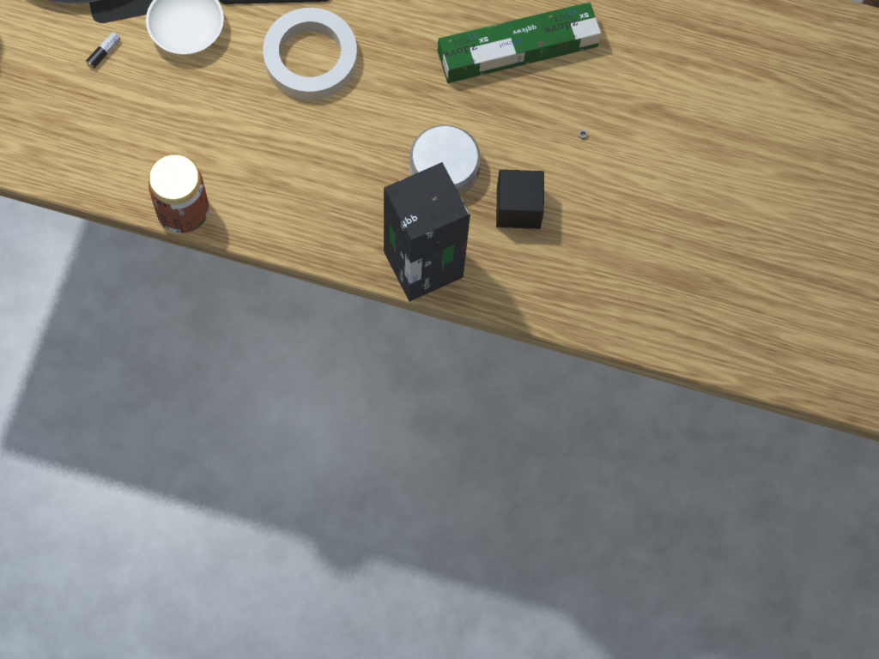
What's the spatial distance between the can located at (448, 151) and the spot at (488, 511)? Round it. About 2 feet.
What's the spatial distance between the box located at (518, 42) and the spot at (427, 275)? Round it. About 1 foot.
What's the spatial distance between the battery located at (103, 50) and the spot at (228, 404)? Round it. About 2 feet.
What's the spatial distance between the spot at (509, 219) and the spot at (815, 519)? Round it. About 3 feet.
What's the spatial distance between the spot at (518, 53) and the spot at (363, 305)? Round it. About 2 feet.
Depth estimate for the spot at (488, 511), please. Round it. About 9 feet.
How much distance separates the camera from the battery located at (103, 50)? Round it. About 7 feet.
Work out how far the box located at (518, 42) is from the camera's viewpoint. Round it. About 7 feet.
